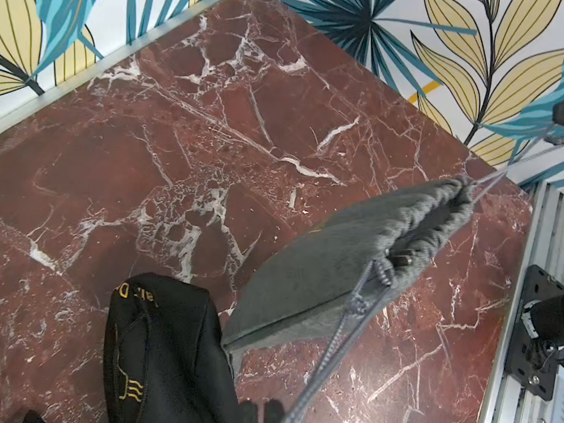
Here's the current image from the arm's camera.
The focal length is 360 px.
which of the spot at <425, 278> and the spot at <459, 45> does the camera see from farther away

the spot at <459, 45>

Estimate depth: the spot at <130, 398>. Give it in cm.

31.2 cm

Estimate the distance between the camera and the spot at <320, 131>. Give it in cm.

63.7 cm

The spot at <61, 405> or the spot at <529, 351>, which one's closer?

the spot at <61, 405>

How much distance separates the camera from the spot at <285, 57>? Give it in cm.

69.0 cm

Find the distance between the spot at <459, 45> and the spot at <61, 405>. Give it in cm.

80.5 cm

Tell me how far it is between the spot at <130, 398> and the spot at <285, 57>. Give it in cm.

58.6 cm

